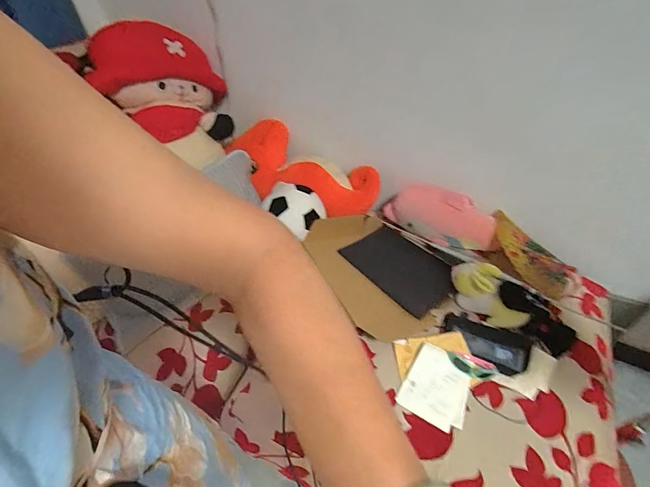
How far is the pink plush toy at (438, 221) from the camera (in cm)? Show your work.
Endpoints: (387, 200), (494, 236)
Physical span ≈ 37.9 cm
Apparent span = sqrt((494 - 387)^2 + (236 - 200)^2) = 113 px
Focal length ≈ 350 px
Distance from the camera = focal length * physical span / apparent span = 350 * 37.9 / 113 = 117.4 cm
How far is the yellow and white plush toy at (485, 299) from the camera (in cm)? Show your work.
Endpoints: (467, 262), (509, 329)
Physical span ≈ 22.4 cm
Apparent span = sqrt((509 - 467)^2 + (329 - 262)^2) = 79 px
Distance from the camera = focal length * physical span / apparent span = 350 * 22.4 / 79 = 99.2 cm
